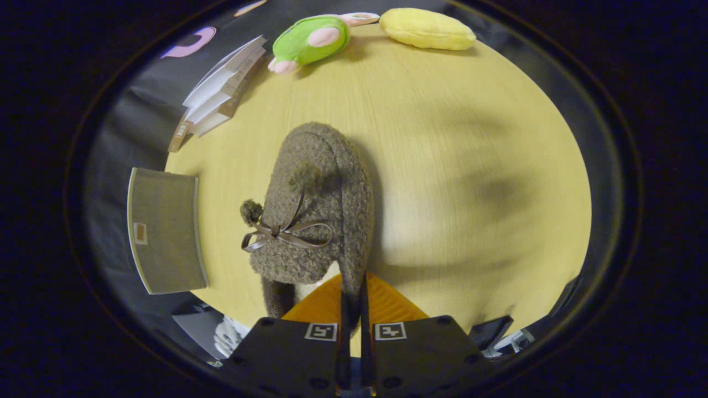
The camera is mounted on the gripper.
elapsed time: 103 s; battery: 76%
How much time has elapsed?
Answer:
103 s
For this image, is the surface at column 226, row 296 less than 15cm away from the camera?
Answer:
No.
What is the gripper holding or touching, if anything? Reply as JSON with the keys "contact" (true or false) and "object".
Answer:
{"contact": true, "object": "fuzzy brown slipper"}
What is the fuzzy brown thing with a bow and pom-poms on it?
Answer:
It is a slipper.
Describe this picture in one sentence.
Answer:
A fisheye view from a gripper shows a fuzzy brown slipper with a bow and pom-poms on a light wooden table, with a grey box, a paper-like folded item and green and yellow soft objects around the edge.
